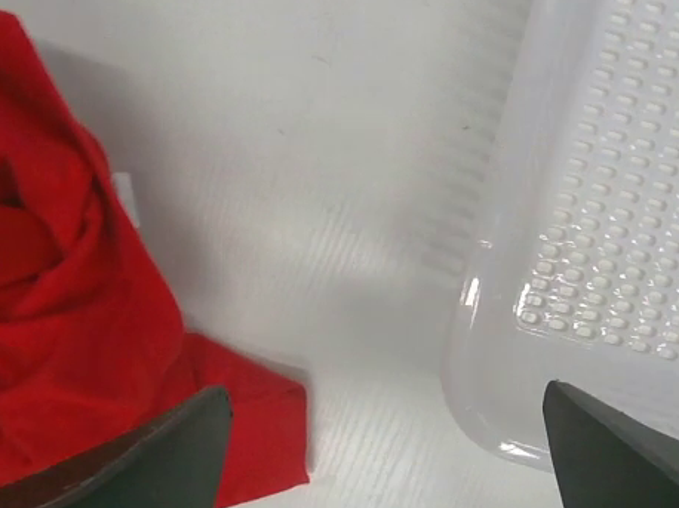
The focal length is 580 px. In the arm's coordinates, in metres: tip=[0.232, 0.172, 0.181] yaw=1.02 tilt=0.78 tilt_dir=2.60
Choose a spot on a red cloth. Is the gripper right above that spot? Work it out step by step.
Red cloth: pixel (54, 345)
Where the gripper would land: (391, 330)
Gap right in the picture: about -0.134 m
Gap up in the picture: about 0.003 m
Picture right, in the arm's axes = (cos(yaw), sin(yaw)) = (cos(1.02), sin(1.02)) = (0.523, 0.852)
Picture up, in the arm's axes = (-sin(yaw), cos(yaw)) = (-0.852, 0.523)
Move = gap right * picture right + gap up * picture up = -0.134 * (0.523, 0.852) + 0.003 * (-0.852, 0.523) = (-0.073, -0.113) m
New position = tip + move = (0.232, 0.172) + (-0.073, -0.113) = (0.159, 0.059) m
Length of the move = sqrt((-0.073)^2 + (-0.113)^2) = 0.135 m
Lined up (within 0.02 m)? 0.135 >= 0.02, so no
